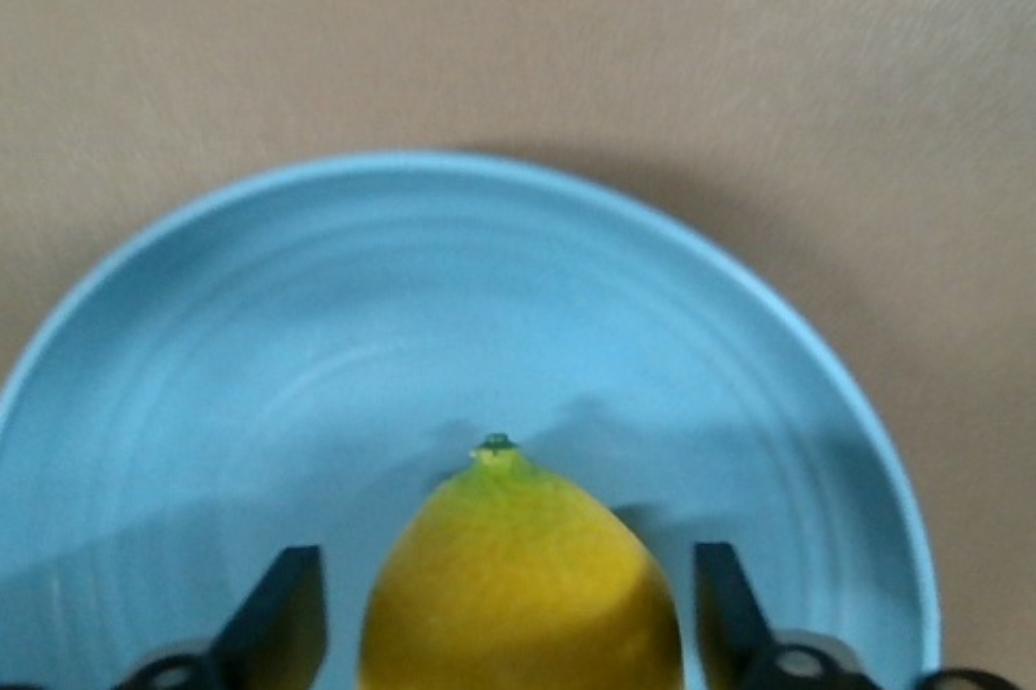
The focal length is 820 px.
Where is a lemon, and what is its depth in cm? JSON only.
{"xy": [516, 621], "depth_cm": 13.1}
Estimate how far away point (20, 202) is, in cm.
18.4
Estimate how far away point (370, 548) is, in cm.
18.4
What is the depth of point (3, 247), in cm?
18.7
